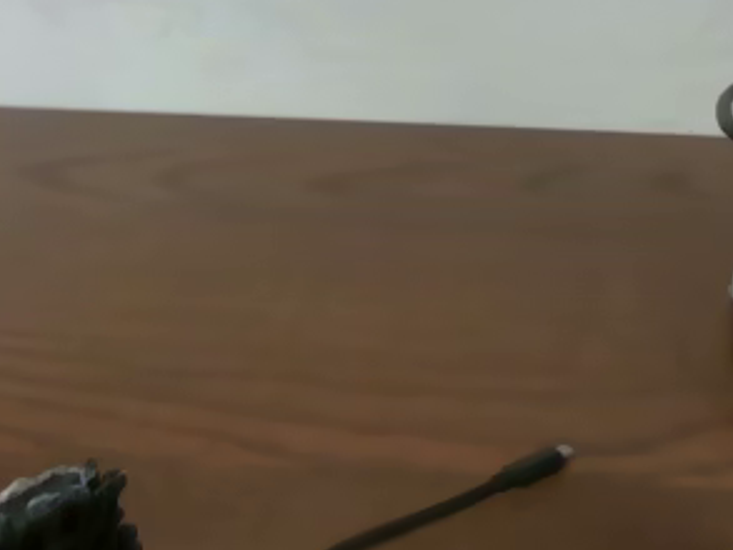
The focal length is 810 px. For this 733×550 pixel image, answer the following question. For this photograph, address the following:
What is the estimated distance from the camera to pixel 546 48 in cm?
56.0

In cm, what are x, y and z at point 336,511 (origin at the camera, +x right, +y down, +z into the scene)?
(-0.9, 8.7, 30.8)

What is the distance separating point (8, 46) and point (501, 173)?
0.380 meters

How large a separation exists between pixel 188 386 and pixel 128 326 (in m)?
0.061

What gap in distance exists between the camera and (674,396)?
0.340 m

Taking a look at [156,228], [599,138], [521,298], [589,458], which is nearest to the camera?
[589,458]

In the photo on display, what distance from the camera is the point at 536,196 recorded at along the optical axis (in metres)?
0.502

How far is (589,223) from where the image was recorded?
46.8 cm

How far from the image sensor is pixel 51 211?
0.526m

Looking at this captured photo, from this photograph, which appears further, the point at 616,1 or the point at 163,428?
the point at 616,1

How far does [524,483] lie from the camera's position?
307 mm

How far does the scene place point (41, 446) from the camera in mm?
354

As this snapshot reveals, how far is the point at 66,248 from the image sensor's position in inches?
19.16

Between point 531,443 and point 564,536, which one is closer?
point 564,536

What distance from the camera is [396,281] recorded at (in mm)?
434

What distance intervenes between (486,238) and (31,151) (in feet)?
1.098

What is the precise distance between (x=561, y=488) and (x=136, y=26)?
1.538 ft

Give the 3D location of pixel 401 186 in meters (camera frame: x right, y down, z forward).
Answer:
(0.024, -0.057, 0.524)

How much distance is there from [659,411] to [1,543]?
0.975 ft

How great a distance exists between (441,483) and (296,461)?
0.059m

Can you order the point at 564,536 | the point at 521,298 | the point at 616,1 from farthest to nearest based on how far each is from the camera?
1. the point at 616,1
2. the point at 521,298
3. the point at 564,536

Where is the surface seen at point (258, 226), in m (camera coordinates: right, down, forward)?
(-0.060, -0.029, 0.491)

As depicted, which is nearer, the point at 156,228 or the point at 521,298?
the point at 521,298
